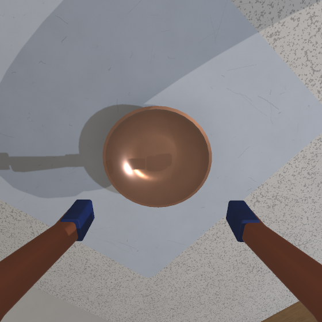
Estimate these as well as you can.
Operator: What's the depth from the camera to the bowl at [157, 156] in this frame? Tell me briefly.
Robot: About 216 millimeters.
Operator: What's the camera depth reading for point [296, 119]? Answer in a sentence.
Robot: Point [296, 119] sits about 201 millimeters away.
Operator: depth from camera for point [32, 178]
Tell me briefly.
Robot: Close to 234 millimeters.
